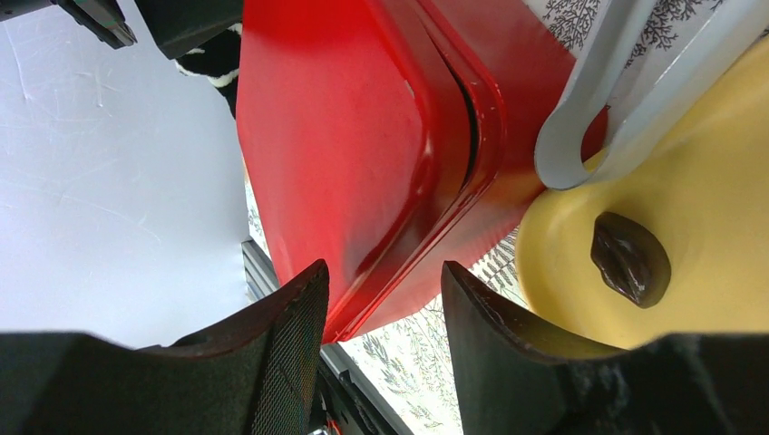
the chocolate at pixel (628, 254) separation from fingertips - 82 mm
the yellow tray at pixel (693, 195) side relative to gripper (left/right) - right
